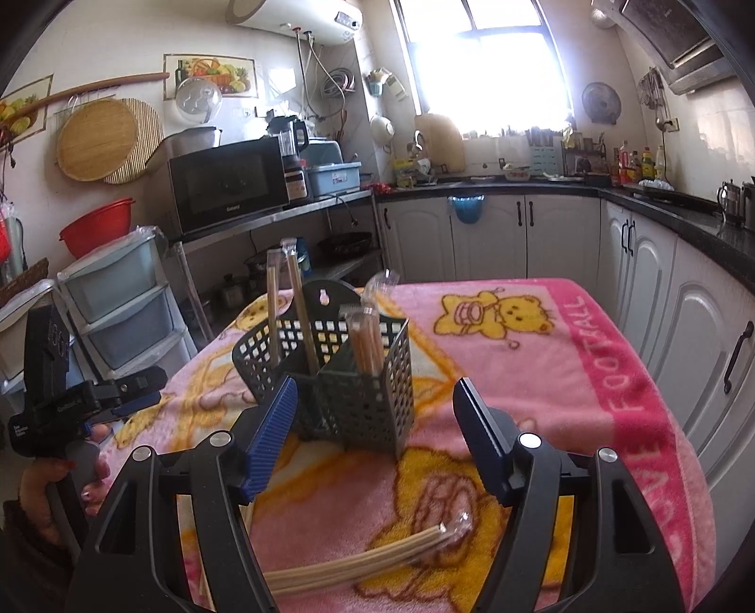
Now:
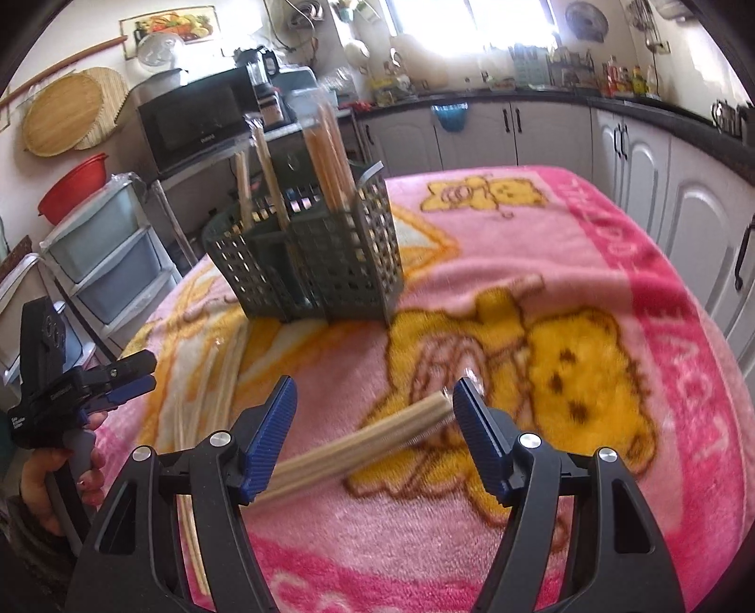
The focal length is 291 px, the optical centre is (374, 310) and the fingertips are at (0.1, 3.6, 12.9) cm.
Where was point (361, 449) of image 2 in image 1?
[370, 564]
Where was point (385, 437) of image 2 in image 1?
[390, 556]
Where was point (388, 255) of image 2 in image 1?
[403, 395]
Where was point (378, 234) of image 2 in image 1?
[397, 376]
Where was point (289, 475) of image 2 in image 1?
[309, 577]
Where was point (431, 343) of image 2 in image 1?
[433, 481]
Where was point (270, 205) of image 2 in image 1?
[298, 330]
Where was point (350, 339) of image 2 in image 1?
[364, 468]
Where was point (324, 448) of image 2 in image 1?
[340, 560]
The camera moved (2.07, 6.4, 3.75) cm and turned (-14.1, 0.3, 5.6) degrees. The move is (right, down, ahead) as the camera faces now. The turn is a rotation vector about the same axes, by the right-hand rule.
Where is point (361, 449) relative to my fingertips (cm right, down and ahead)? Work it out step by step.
In image 1: (370, 564)
Lens distortion: too large to triangulate
Estimated depth ≈ 16.0 cm
Right of the camera ≈ -0.8 cm
Down from the camera ≈ 8.3 cm
Offset = (right, down, depth) − fingertips = (-0.8, 8.3, 16.0) − (0.1, 3.6, 12.9) = (-0.9, 4.7, 3.1) cm
Would closing now pinch that exact spot? no
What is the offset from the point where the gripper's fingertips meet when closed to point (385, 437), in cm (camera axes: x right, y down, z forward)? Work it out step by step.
In image 1: (390, 556)
Lens distortion: too large to triangulate
Estimated depth ≈ 16.3 cm
Right of the camera ≈ 0.7 cm
Down from the camera ≈ 7.7 cm
Offset = (right, down, depth) − fingertips = (0.7, 7.7, 16.3) − (0.1, 3.6, 12.9) = (0.6, 4.1, 3.4) cm
Would closing now pinch that exact spot? no
